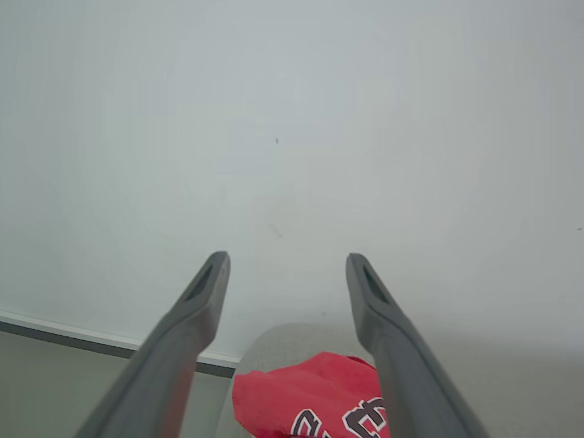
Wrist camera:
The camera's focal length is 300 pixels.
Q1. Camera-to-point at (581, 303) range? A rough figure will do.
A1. Roughly 22 inches

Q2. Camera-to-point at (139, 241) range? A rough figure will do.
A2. Roughly 23 inches

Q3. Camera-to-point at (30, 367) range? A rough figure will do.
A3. Roughly 26 inches

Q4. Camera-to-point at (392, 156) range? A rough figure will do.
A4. Roughly 19 inches

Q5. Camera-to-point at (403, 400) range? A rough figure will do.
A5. Roughly 2 inches

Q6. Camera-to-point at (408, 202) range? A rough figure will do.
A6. Roughly 20 inches

